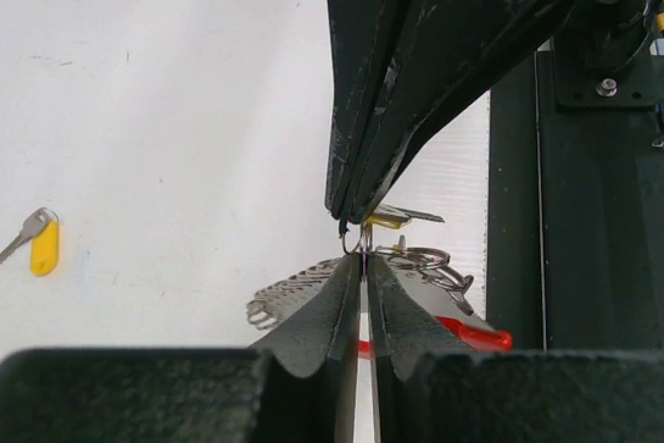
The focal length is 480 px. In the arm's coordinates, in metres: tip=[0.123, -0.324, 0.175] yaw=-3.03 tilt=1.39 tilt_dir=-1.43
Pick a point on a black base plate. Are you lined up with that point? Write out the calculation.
Black base plate: pixel (621, 227)
Going straight down, the gripper lands at: (363, 265)
Gap right in the image: about 0.141 m
Gap up in the image: about 0.082 m
Image right, in the arm's axes = (cos(yaw), sin(yaw)) = (cos(-3.03), sin(-3.03)) = (-0.994, -0.111)
Image up, in the arm's axes = (-sin(yaw), cos(yaw)) = (0.111, -0.994)
Move = gap right * image right + gap up * image up = 0.141 * (-0.994, -0.111) + 0.082 * (0.111, -0.994) = (-0.131, -0.097) m
Goal = tip + move = (0.123, -0.324) + (-0.131, -0.097) = (-0.008, -0.421) m
Distance to move = sqrt((-0.131)^2 + (-0.097)^2) = 0.163 m
Lined up (within 0.02 m)? 0.163 >= 0.02, so no
